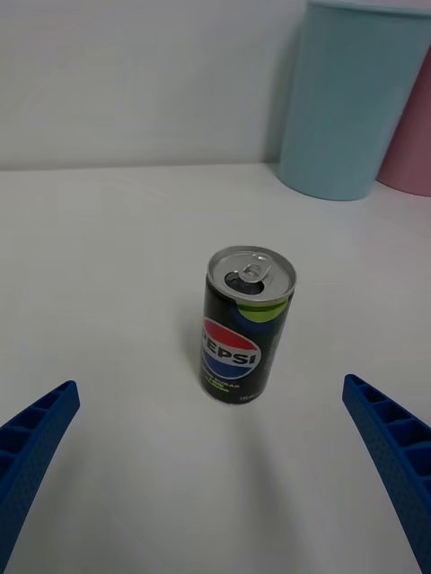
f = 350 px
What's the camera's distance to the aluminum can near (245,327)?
0.199 meters
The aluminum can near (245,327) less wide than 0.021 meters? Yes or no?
no
